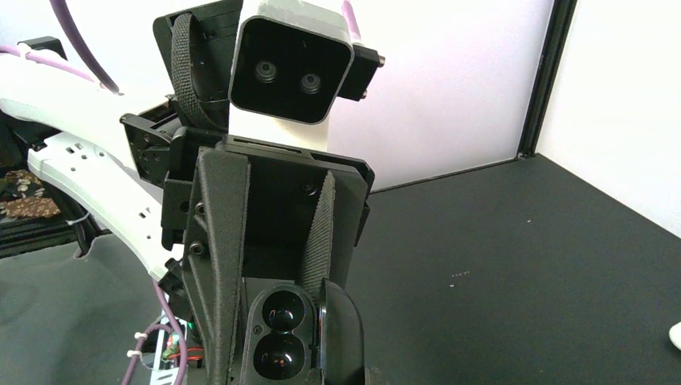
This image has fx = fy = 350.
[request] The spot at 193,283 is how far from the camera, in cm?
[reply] Around 14.9cm
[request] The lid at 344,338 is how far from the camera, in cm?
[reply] Around 10.0cm
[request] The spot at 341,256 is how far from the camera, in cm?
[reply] Around 13.9cm
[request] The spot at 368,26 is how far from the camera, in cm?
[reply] Around 63.4cm
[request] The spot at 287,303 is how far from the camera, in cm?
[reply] Around 11.5cm
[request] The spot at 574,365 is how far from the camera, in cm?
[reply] Around 41.7cm
